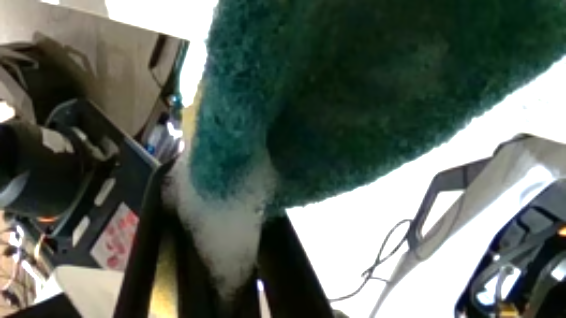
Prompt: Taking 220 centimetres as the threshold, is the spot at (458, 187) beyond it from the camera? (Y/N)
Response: N

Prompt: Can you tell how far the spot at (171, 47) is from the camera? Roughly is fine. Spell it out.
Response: one hundred ninety-three centimetres

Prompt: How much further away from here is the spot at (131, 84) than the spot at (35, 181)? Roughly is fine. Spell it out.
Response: one hundred fifty-one centimetres

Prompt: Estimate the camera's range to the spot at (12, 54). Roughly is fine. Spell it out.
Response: two hundred thirty centimetres

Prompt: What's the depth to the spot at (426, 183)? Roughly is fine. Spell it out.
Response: one hundred eighteen centimetres

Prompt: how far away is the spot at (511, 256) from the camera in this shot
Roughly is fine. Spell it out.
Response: one hundred eight centimetres

